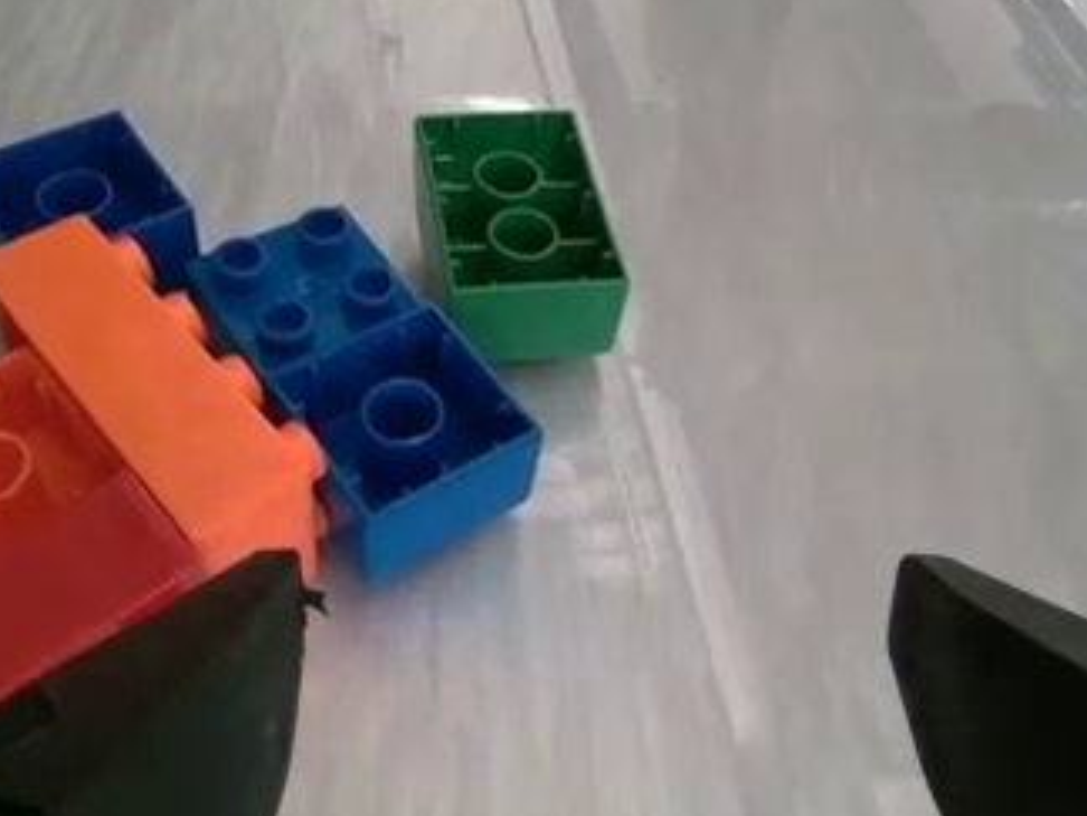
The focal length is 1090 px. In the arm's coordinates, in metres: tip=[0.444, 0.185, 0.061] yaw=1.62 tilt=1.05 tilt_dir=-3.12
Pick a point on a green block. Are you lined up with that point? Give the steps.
Green block: at (531, 287)
Where the gripper would land, going straight down: (551, 811)
Error right in the picture ≈ -0.003 m
Error up in the picture ≈ 0.081 m
Picture right, in the arm's axes = (cos(yaw), sin(yaw)) = (cos(1.62), sin(1.62)) = (-0.049, 0.999)
Picture up, in the arm's axes = (-sin(yaw), cos(yaw)) = (-0.999, -0.049)
Move = error right × picture right + error up × picture up = -0.003 × (-0.049, 0.999) + 0.081 × (-0.999, -0.049) = (-0.081, -0.007) m
Target = tip + move = (0.444, 0.185) + (-0.081, -0.007) = (0.363, 0.178) m
Length of the move = √((-0.081)² + (-0.007)²) = 0.081 m
Lined up (within 0.02 m)? 0.081 ≥ 0.02, so no
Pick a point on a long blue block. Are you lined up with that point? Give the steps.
Long blue block: at (82, 169)
Where the gripper would land, going straight down: (551, 811)
Error right in the picture ≈ -0.084 m
Error up in the picture ≈ 0.104 m
Picture right, in the arm's axes = (cos(yaw), sin(yaw)) = (cos(1.62), sin(1.62)) = (-0.049, 0.999)
Picture up, in the arm's axes = (-sin(yaw), cos(yaw)) = (-0.999, -0.049)
Move = error right × picture right + error up × picture up = -0.084 × (-0.049, 0.999) + 0.104 × (-0.999, -0.049) = (-0.100, -0.089) m
Target = tip + move = (0.444, 0.185) + (-0.100, -0.089) = (0.344, 0.096) m
Length of the move = √((-0.100)² + (-0.089)²) = 0.134 m
Lined up (within 0.02 m)? 0.134 ≥ 0.02, so no
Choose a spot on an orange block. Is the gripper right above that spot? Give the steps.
Orange block: at (233, 471)
Where the gripper would land, going straight down: (551, 811)
Error right in the picture ≈ -0.045 m
Error up in the picture ≈ 0.034 m
Picture right, in the arm's axes = (cos(yaw), sin(yaw)) = (cos(1.62), sin(1.62)) = (-0.049, 0.999)
Picture up, in the arm's axes = (-sin(yaw), cos(yaw)) = (-0.999, -0.049)
Move = error right × picture right + error up × picture up = -0.045 × (-0.049, 0.999) + 0.034 × (-0.999, -0.049) = (-0.032, -0.047) m
Target = tip + move = (0.444, 0.185) + (-0.032, -0.047) = (0.412, 0.138) m
Length of the move = √((-0.032)² + (-0.047)²) = 0.057 m
Lined up (within 0.02 m)? 0.057 ≥ 0.02, so no
